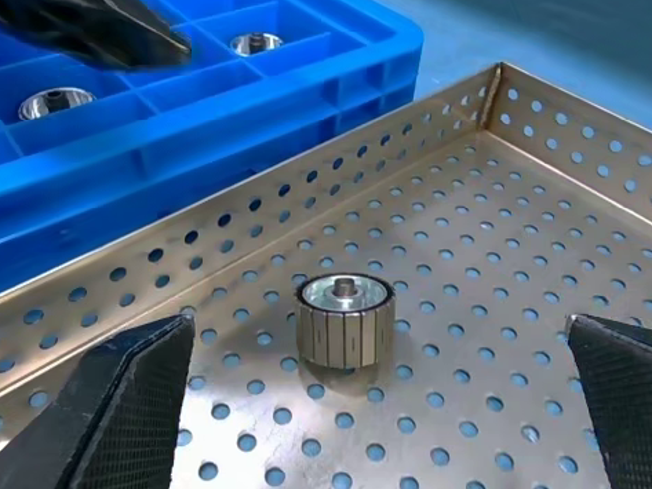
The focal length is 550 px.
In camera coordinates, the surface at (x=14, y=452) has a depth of 0.058 m.
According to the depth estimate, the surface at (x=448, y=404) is 0.186 m from the camera.
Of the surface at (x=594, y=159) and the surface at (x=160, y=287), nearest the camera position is the surface at (x=160, y=287).
